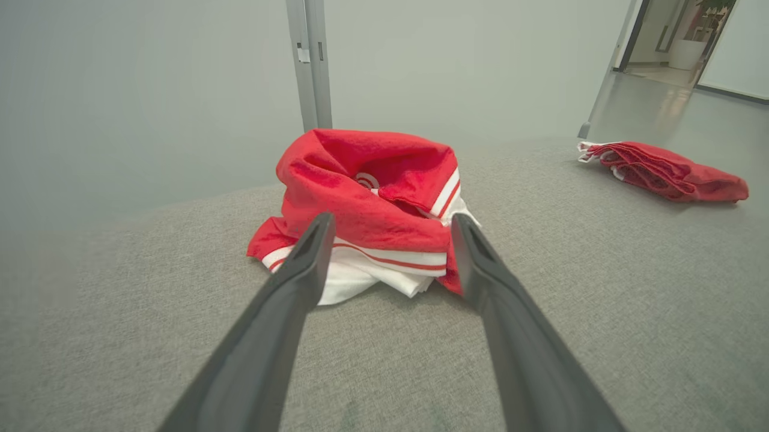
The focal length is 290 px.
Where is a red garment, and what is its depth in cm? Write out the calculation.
Location: (647, 165)
Edge pixels: (654, 192), (670, 151)
Size in the image = sqrt((670 - 654)**2 + (192 - 151)**2) = 44 px
Real size ~ 5.2 cm
Distance = focal length * real size / size in the image = 290 * 5.2 / 44 = 34.3 cm
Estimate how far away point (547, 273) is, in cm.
24.6
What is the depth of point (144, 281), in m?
0.23
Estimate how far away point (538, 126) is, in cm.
97.2
